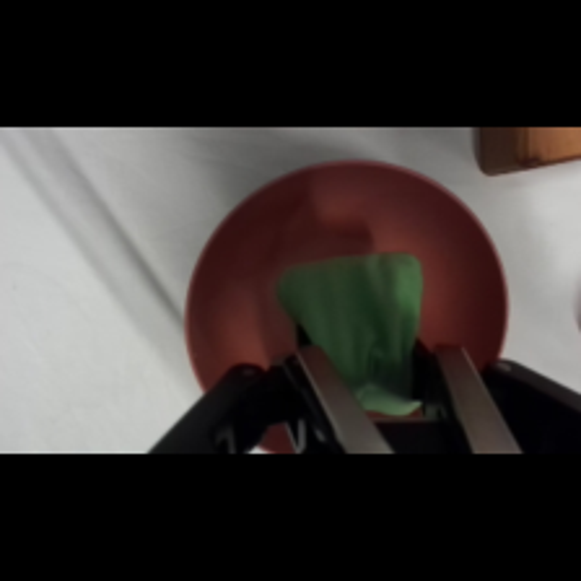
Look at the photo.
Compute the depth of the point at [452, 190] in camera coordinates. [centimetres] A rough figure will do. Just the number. 21
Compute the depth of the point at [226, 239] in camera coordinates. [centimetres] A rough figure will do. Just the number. 17
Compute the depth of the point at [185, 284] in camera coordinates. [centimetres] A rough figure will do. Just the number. 22
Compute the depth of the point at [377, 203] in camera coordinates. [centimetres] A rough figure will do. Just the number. 18
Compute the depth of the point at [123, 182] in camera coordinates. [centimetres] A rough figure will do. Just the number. 21
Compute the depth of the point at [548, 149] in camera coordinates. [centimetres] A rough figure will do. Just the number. 17
